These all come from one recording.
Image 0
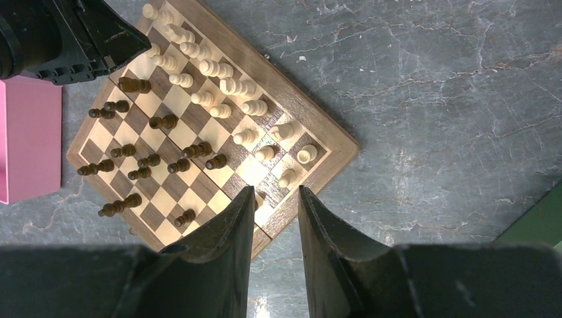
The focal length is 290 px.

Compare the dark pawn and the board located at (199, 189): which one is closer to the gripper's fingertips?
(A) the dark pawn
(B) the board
A
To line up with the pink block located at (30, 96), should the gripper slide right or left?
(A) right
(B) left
B
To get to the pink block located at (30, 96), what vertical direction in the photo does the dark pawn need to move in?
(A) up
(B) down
A
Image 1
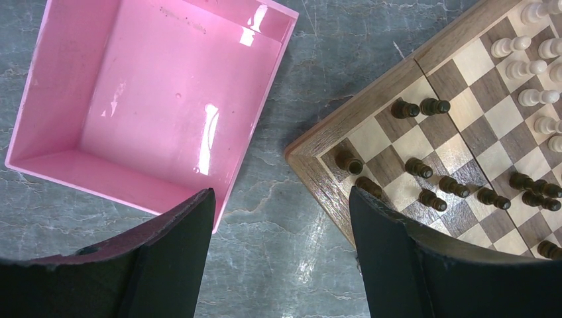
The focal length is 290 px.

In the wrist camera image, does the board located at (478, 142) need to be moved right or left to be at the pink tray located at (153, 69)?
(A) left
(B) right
A
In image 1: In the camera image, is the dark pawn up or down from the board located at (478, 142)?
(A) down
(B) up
A
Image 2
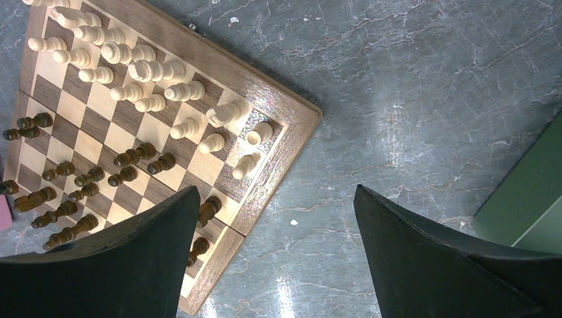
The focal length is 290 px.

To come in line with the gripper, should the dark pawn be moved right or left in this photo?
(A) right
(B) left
A
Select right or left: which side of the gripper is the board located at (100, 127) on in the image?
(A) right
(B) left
B
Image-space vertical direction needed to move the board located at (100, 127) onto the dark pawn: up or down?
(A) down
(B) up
A
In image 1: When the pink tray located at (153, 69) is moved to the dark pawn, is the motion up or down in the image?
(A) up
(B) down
B
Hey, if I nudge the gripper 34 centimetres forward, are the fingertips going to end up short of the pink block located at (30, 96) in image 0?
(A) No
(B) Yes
A
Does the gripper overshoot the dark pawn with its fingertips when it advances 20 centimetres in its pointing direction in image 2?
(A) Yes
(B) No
A
